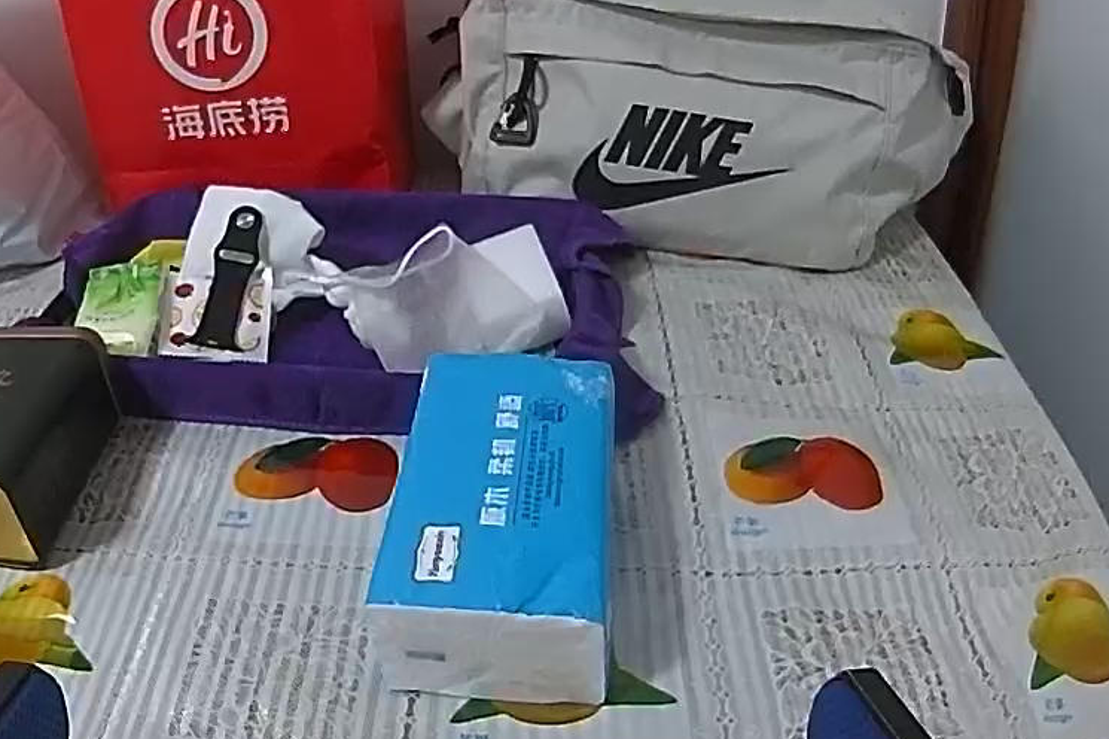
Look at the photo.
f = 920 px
Operator: Looking at this photo's reflection in a mirror, which side of the picture is the grey Nike bag at (730, 110) on, right or left?
Robot: Left.
Operator: With only a small cloth at hand, which would be harder to cover completely, the blue pack or the grey Nike bag at (730, 110)?
Robot: The grey Nike bag.
Operator: If a camera's view just spans the blue pack, would the grey Nike bag at (730, 110) at that same distance fit inside it too?
Robot: No.
Operator: Would tapping the grey Nike bag at (730, 110) from the right move it closer to the middle of the image?
Robot: Yes.
